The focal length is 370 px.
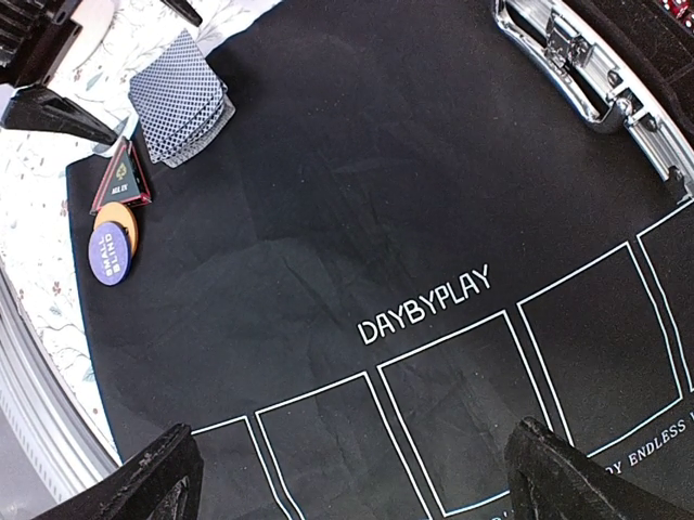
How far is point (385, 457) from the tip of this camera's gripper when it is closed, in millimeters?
99

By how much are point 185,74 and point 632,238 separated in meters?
0.286

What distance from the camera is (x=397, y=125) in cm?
19.0

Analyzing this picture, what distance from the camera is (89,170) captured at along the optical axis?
0.261 m

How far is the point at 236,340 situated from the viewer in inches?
8.08

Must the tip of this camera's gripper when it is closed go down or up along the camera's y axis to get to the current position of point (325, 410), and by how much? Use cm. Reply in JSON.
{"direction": "down", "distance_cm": 2.9}

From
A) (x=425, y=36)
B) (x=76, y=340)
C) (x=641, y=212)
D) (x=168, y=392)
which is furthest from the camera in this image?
(x=76, y=340)

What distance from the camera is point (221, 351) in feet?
0.680

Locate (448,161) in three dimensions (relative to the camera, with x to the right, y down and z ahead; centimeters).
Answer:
(5.1, -4.9, 18.1)

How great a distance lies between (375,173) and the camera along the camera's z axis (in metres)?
0.191

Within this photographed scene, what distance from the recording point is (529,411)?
0.518 ft

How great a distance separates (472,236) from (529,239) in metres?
0.029

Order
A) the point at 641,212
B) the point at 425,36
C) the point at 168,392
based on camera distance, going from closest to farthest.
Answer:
1. the point at 641,212
2. the point at 425,36
3. the point at 168,392

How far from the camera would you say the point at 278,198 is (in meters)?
0.206

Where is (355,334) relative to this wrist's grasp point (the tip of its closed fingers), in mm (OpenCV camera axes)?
(2, -13, 94)

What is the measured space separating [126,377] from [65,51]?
23.1 cm

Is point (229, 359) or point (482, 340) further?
point (229, 359)

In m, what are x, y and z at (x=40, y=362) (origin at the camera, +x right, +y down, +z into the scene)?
(-0.317, 0.108, 0.277)

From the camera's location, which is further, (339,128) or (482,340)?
(339,128)

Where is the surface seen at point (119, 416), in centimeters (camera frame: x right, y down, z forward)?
(-16.4, 11.4, 21.3)

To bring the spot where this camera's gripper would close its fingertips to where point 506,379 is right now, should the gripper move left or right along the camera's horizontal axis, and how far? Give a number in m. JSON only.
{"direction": "right", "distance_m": 0.076}

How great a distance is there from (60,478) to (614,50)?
563mm

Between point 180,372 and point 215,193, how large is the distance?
0.381ft

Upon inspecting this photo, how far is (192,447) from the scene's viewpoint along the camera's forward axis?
93 millimetres

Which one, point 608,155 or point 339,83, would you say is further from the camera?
point 339,83

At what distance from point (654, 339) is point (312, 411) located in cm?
18.7

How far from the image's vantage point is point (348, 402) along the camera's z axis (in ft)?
0.603
